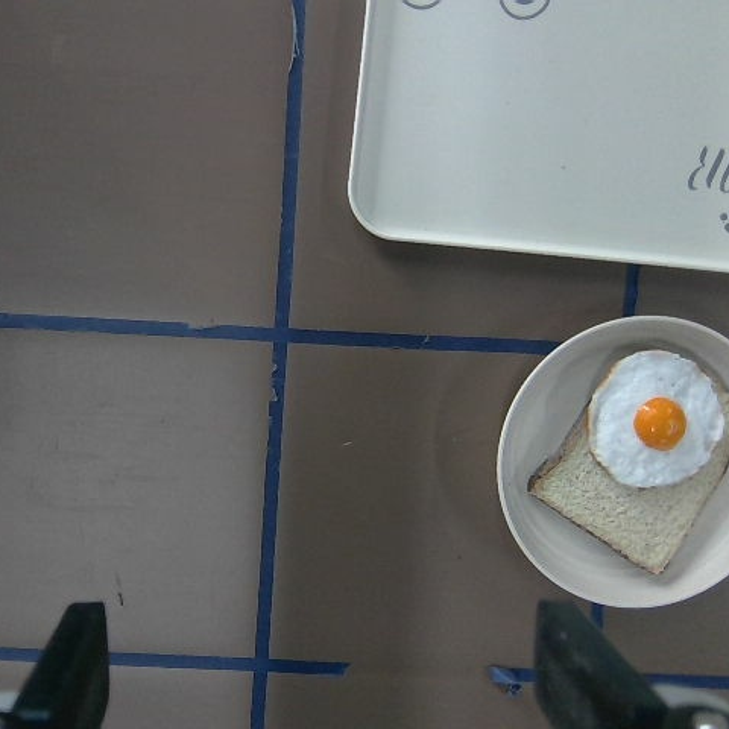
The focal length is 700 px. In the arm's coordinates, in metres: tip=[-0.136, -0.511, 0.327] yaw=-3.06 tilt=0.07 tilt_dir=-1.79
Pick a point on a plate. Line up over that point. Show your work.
Plate: pixel (552, 398)
Where the gripper would land: (273, 428)
Error right in the image ≈ 0.193 m
Error up in the image ≈ 0.017 m
Image right, in the arm's axes = (cos(yaw), sin(yaw)) = (cos(-3.06), sin(-3.06)) = (-0.997, -0.082)
Image up, in the arm's axes = (-sin(yaw), cos(yaw)) = (0.082, -0.997)
Move = error right · image right + error up · image up = 0.193 · (-0.997, -0.082) + 0.017 · (0.082, -0.997) = (-0.191, -0.033) m
Goal = tip + move = (-0.136, -0.511) + (-0.191, -0.033) = (-0.327, -0.544) m
Distance to move = √((-0.191)² + (-0.033)²) = 0.194 m
Lined up before the move (within 0.02 m)? 0.194 ≥ 0.02, so no
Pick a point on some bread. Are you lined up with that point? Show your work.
Bread: pixel (643, 523)
Where the gripper would land: (273, 428)
Error right in the image ≈ 0.251 m
Error up in the image ≈ -0.069 m
Image right, in the arm's axes = (cos(yaw), sin(yaw)) = (cos(-3.06), sin(-3.06)) = (-0.997, -0.082)
Image up, in the arm's axes = (-sin(yaw), cos(yaw)) = (0.082, -0.997)
Move = error right · image right + error up · image up = 0.251 · (-0.997, -0.082) + (-0.069) · (0.082, -0.997) = (-0.256, 0.048) m
Goal = tip + move = (-0.136, -0.511) + (-0.256, 0.048) = (-0.392, -0.463) m
Distance to move = √((-0.256)² + 0.048²) = 0.260 m
Lined up (within 0.02 m)? 0.260 ≥ 0.02, so no
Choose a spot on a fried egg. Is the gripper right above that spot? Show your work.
Fried egg: pixel (656, 418)
Where the gripper would land: (273, 428)
Error right in the image ≈ 0.251 m
Error up in the image ≈ 0.005 m
Image right, in the arm's axes = (cos(yaw), sin(yaw)) = (cos(-3.06), sin(-3.06)) = (-0.997, -0.082)
Image up, in the arm's axes = (-sin(yaw), cos(yaw)) = (0.082, -0.997)
Move = error right · image right + error up · image up = 0.251 · (-0.997, -0.082) + 0.005 · (0.082, -0.997) = (-0.250, -0.026) m
Goal = tip + move = (-0.136, -0.511) + (-0.250, -0.026) = (-0.386, -0.537) m
Distance to move = √((-0.250)² + (-0.026)²) = 0.251 m
Lined up (within 0.02 m)? 0.251 ≥ 0.02, so no
